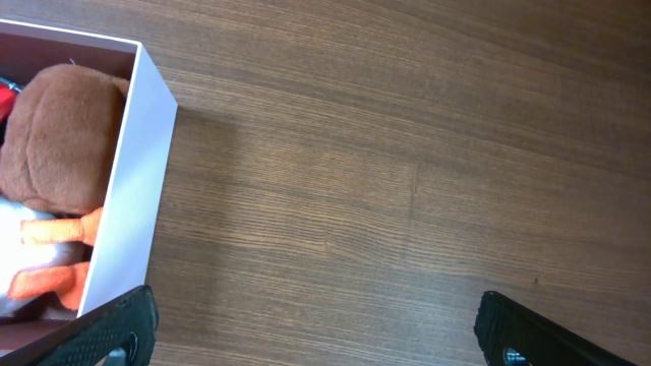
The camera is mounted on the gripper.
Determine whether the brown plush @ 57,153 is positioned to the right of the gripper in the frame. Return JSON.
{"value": false}
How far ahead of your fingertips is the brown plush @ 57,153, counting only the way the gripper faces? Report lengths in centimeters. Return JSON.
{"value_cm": 11.5}
